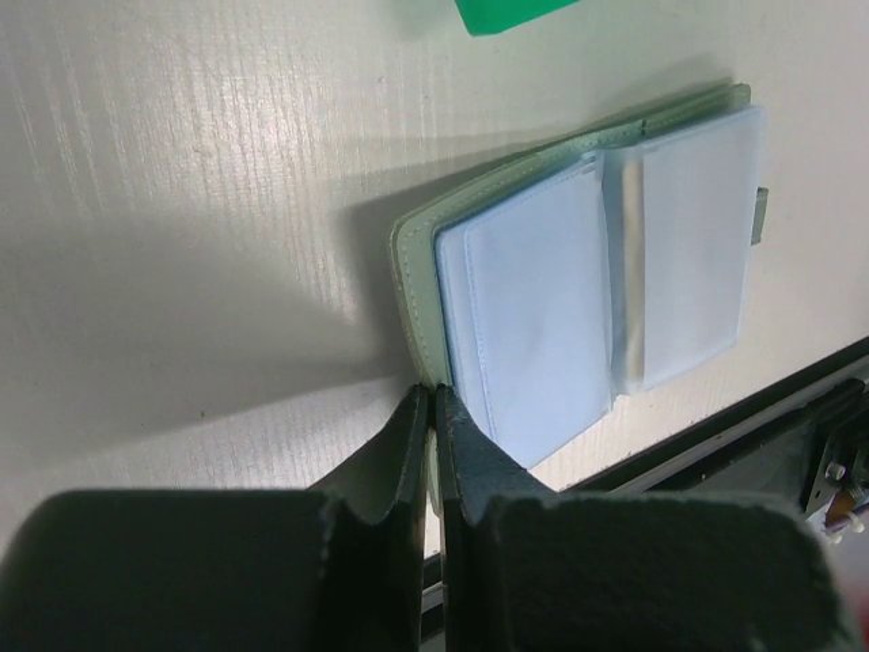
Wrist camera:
Estimate how far from the lens the wallet at (575, 279) is.

~16.2 cm.

is the gripper right of the wallet at (575, 279)
Answer yes or no.

No.

